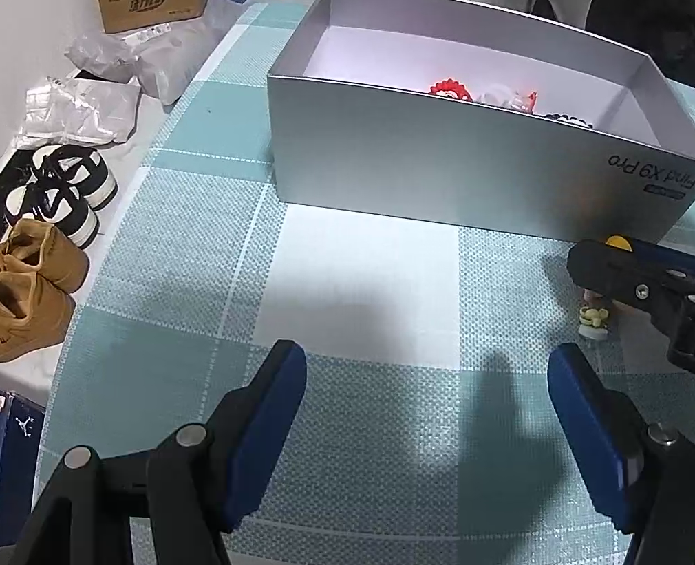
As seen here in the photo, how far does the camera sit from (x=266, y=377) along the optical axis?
99 millimetres

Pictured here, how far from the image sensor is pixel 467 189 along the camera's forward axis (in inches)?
6.06

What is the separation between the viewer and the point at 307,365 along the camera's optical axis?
0.14 metres

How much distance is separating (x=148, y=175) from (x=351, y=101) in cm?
11.0

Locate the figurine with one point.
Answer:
(594, 316)

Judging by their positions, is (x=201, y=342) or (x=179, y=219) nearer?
(x=201, y=342)

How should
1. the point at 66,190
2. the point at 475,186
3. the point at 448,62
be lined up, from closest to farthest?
the point at 475,186, the point at 448,62, the point at 66,190

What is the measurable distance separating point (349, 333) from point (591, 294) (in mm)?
96

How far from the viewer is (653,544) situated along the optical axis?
0.04m

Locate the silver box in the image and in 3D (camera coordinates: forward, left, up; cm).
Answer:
(460, 168), at (14.5, -4.0, 4.1)

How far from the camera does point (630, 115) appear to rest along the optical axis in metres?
0.18

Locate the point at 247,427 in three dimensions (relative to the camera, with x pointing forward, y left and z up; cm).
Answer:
(8.2, 2.1, -3.0)

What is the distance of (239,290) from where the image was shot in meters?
0.16

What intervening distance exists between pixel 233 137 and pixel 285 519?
0.17 m

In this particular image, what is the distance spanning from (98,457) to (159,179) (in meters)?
0.14

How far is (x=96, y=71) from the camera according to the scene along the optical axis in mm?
784

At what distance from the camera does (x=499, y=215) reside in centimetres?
16.4

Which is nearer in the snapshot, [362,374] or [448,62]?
[362,374]

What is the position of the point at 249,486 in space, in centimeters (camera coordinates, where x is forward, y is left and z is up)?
(7.6, 2.1, -4.0)
